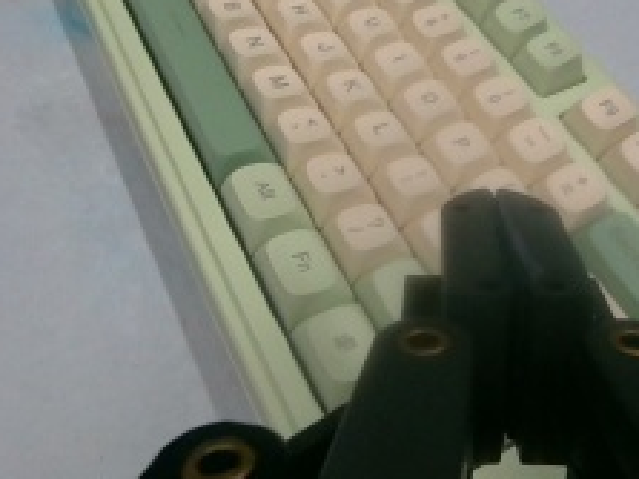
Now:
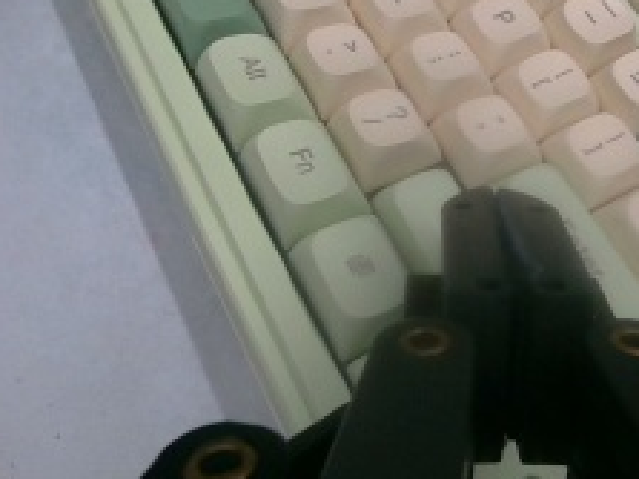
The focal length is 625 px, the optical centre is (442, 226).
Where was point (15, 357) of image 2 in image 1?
[74, 419]
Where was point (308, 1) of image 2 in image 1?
[307, 135]
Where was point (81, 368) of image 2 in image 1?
[125, 428]
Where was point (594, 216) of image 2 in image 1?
hidden
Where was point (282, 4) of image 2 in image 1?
[287, 138]
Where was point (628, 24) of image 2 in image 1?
[560, 146]
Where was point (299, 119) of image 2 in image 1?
[300, 229]
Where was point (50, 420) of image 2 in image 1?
[100, 470]
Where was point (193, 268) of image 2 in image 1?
[214, 346]
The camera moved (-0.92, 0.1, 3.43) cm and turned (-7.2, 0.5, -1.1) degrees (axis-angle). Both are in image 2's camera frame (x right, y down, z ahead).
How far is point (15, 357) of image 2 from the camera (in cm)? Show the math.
Match in image 1: (74, 419)
Lens distortion: small
With the camera's turn undone = (74, 419) rotated by (7.2, -0.5, 1.1) degrees = (75, 330)
Shift in x = 75 - 15 = 60 px
Pixels from centre = 75 - 442 = -367 px
Depth = (focal length × move right - pixels from centre × move ahead) / shift = (625 × (-0.92) - (-367) × 3.43) / 60 = (-575 - (-1258.81)) / 60 = 683.81 / 60 = 11.4 cm
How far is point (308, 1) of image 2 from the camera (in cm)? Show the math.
Match in image 1: (307, 135)
Lens distortion: small
With the camera's turn undone = (307, 135) rotated by (7.2, -0.5, 1.1) degrees = (300, 50)
Shift in y = 50 - 1 = 49 px
Pixels from centre = 50 - 226 = -176 px
Depth = (focal length × move down - pixels from centre × move ahead) / shift = (625 × 0.1 - (-176) × 3.43) / 49 = (62.5 - (-603.68)) / 49 = 666.18 / 49 = 13.6 cm
